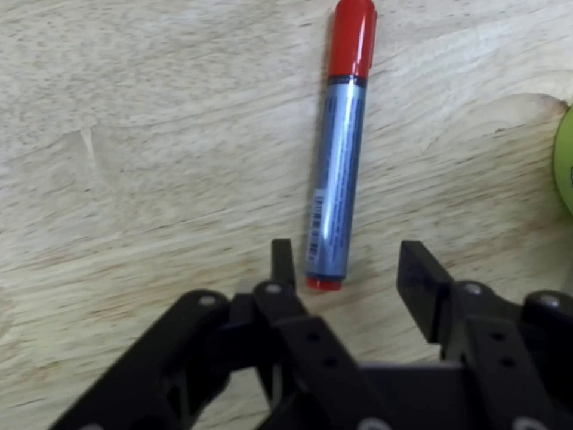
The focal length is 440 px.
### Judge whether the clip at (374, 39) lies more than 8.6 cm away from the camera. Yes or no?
yes

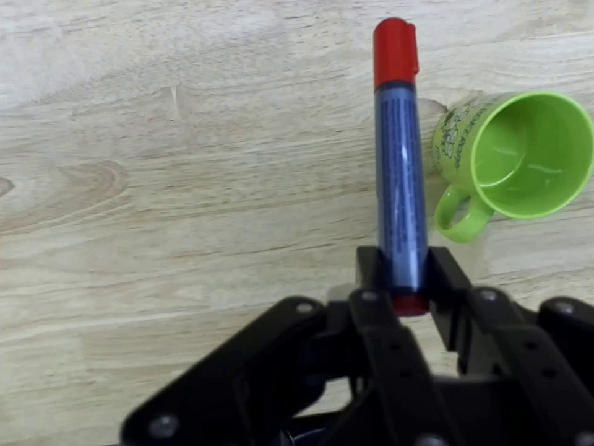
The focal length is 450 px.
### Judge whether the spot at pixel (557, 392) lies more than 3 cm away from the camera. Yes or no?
yes

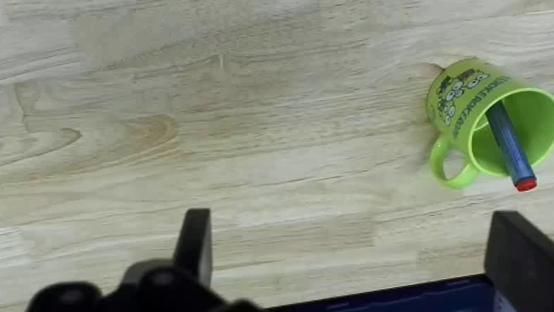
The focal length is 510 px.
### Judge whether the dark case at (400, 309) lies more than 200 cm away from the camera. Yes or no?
no

